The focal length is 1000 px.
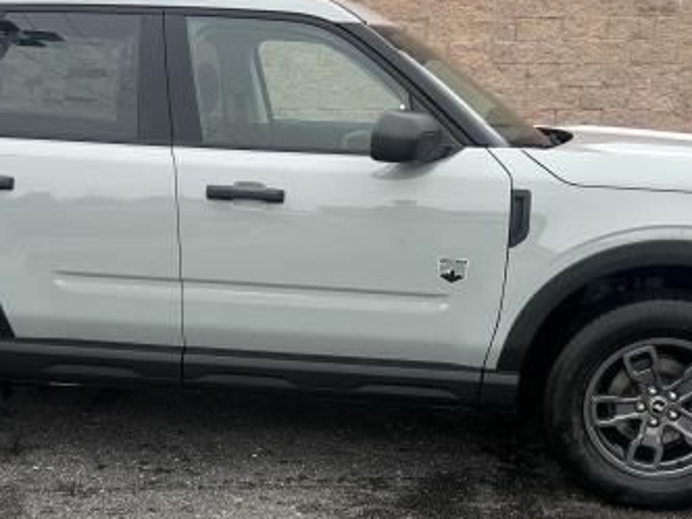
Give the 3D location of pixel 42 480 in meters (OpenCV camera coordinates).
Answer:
(-1.22, 0.89, 3.93)

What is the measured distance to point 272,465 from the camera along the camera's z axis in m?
4.13

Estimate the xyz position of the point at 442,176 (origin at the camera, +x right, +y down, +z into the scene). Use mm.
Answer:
(344, -296, 3631)

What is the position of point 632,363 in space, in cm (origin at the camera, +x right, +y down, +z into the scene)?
(106, 39, 377)

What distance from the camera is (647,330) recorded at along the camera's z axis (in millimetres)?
3688

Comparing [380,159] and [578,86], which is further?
[578,86]

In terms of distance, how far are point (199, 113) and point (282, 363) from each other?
1.00 m

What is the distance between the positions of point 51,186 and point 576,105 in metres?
6.95

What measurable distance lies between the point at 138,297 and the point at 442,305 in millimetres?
1160

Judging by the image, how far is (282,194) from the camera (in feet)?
12.0

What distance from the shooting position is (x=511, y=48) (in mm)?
9780

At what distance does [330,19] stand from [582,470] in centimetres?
194

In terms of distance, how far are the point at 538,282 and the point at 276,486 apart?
4.25 feet

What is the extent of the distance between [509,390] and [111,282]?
1571mm

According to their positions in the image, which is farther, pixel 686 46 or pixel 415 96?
pixel 686 46

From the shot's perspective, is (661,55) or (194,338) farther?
(661,55)

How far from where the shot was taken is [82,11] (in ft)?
12.7

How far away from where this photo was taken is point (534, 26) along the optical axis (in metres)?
9.72

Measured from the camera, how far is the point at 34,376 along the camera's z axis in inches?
157

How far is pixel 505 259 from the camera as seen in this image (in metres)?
3.65

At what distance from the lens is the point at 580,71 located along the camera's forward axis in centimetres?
973
